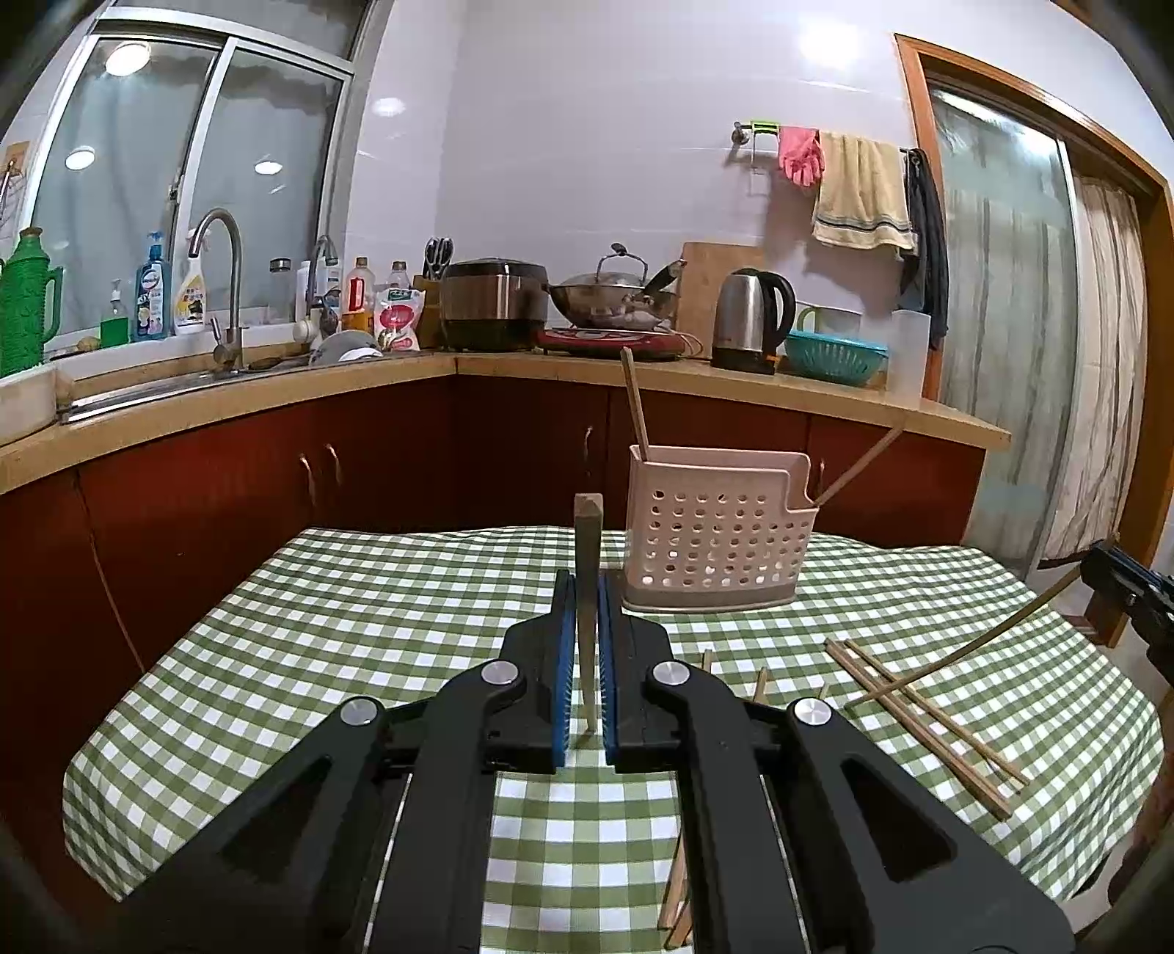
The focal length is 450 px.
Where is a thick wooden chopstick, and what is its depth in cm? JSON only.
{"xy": [915, 697], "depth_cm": 26.8}
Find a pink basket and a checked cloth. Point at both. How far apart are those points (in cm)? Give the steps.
Pink basket: at (719, 525), depth ≈ 38.8 cm
Checked cloth: at (344, 614), depth ≈ 36.0 cm
Difference across the image ≈ 35.0 cm
Depth difference = 38.8 − 36.0 = 2.8 cm
Distance = √(difference across the image² + depth difference²) = √(35.0² + 2.8²) = 35.1 cm
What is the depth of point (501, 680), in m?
0.069
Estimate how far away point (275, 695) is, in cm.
25.1
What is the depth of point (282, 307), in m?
1.075
